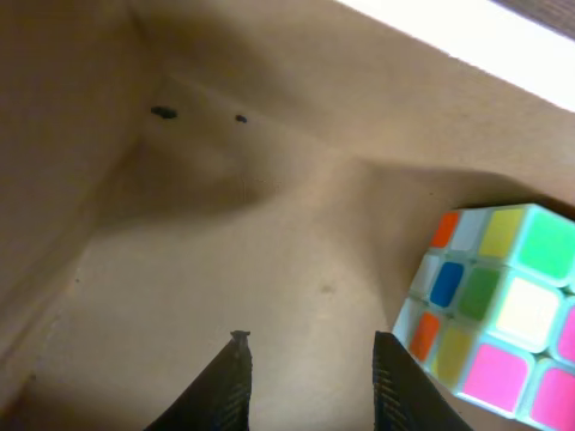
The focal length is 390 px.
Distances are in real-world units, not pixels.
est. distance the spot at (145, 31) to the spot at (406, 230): 12 cm
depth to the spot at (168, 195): 15 cm
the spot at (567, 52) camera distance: 6 cm
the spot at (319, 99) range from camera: 11 cm
